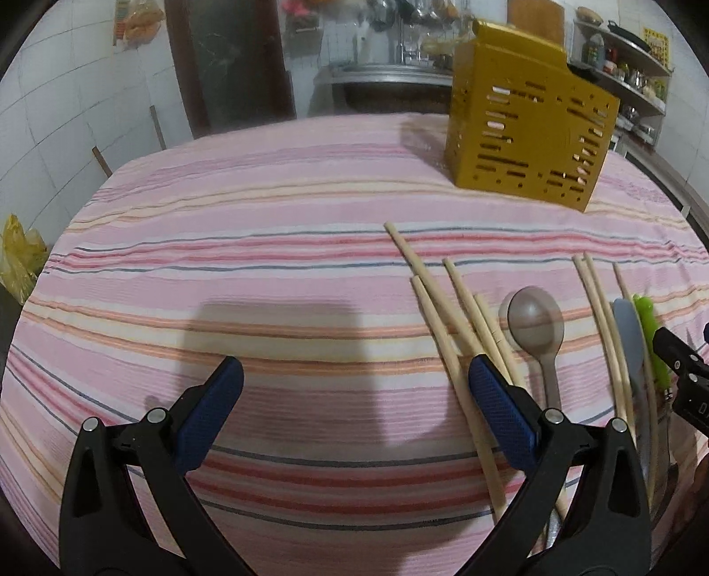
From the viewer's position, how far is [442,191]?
20.2 centimetres

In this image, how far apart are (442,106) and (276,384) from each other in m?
1.103

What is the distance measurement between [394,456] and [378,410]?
0.021 meters

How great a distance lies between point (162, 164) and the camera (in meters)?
0.289

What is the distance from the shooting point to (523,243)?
0.161 meters

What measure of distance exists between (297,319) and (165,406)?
84mm

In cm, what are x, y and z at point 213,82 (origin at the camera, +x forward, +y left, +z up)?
(106.3, 78.0, 110.9)

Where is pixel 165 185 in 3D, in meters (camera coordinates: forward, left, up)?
(0.240, 0.213, 0.108)

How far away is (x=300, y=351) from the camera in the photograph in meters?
0.123

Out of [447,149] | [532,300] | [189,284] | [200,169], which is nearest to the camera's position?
[532,300]

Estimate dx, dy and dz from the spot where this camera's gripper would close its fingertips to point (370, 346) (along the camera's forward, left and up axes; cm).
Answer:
(-0.7, -0.8, 0.5)

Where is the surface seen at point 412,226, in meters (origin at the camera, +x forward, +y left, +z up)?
(0.175, -0.038, 0.037)

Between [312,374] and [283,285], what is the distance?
5.4cm

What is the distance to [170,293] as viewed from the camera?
14.5 centimetres

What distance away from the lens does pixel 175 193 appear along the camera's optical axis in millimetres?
225

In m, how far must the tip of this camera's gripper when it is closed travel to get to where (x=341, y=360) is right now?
0.012

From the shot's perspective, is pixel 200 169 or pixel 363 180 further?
pixel 200 169

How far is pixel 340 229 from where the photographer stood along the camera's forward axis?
17.6 cm

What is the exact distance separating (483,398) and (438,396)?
0.021 m

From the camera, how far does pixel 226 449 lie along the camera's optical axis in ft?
0.302

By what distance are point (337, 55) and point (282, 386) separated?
149.5cm

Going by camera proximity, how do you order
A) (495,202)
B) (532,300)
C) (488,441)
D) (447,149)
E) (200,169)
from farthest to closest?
(200,169) > (447,149) > (495,202) > (532,300) > (488,441)

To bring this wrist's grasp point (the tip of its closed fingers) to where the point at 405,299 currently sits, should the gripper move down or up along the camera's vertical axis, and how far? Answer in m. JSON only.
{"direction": "up", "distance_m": 0.026}

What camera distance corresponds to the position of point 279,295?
0.144 m

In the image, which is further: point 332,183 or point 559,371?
point 332,183

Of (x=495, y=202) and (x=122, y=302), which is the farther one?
(x=495, y=202)

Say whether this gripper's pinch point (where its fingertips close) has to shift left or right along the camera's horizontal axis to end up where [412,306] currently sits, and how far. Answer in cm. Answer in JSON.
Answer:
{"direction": "right", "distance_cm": 2.9}
